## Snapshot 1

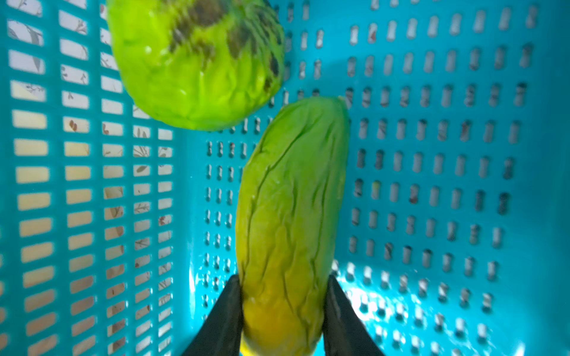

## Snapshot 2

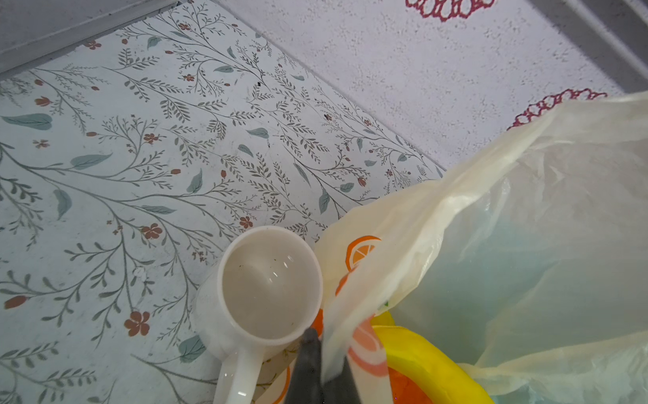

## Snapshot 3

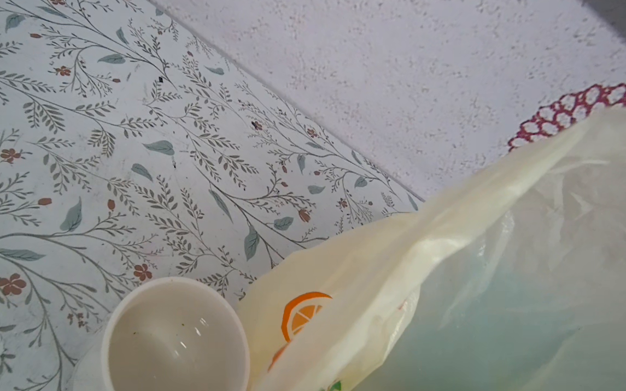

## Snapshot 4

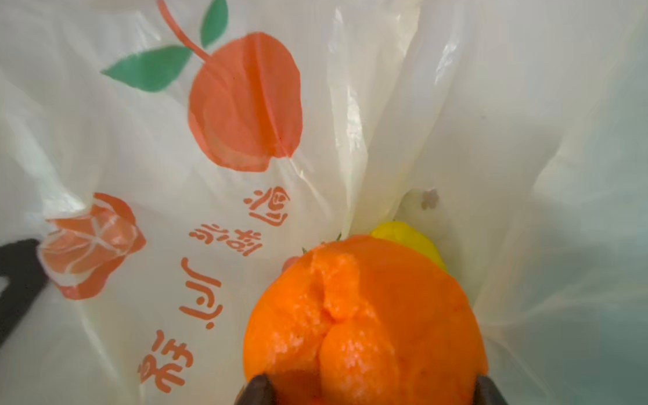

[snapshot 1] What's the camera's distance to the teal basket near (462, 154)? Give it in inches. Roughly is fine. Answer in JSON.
{"value_in": 4}
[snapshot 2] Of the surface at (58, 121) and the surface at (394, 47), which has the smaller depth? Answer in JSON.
{"value": "surface at (58, 121)"}
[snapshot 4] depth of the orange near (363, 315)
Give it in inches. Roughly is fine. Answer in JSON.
{"value_in": 3}
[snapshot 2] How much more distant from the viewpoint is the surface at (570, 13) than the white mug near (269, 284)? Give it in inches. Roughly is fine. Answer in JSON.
{"value_in": 4}
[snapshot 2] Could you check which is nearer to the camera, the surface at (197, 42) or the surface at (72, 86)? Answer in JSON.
{"value": "surface at (72, 86)"}
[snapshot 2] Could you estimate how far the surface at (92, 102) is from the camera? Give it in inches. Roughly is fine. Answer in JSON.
{"value_in": 11}
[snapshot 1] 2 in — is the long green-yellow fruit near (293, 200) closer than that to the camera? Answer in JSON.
{"value": false}
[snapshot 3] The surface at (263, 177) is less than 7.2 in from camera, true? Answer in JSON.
{"value": false}
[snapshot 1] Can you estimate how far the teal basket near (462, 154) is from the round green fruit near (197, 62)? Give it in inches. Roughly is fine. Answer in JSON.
{"value_in": 5}
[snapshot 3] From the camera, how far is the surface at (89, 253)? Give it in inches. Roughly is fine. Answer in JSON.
{"value_in": 10}
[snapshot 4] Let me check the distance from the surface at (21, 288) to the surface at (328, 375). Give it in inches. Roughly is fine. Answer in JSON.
{"value_in": 6}
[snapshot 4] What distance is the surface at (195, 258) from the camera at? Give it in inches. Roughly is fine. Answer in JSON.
{"value_in": 8}
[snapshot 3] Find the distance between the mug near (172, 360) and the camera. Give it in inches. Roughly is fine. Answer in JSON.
{"value_in": 10}
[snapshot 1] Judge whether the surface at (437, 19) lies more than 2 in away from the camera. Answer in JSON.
{"value": true}
